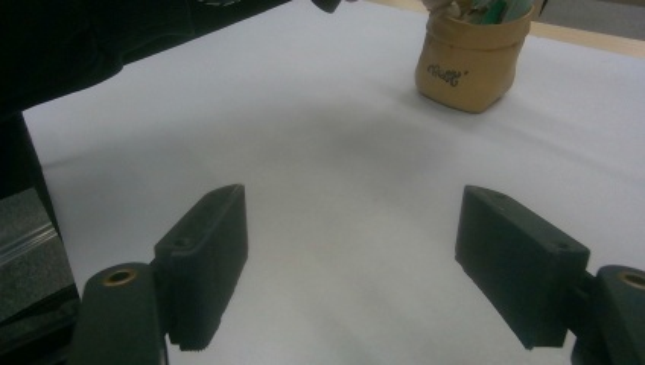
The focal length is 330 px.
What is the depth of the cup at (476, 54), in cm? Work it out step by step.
True size ≈ 7.4 cm
Edges: (425, 42), (515, 63)
Size in pixels = √((515 − 425)² + (63 − 42)²) = 92 px
Distance from the camera = focal length × true size ÷ size in pixels = 330 × 7.4 ÷ 92 = 26.5 cm
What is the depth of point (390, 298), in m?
0.183
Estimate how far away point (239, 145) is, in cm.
30.1
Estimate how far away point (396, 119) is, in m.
0.300
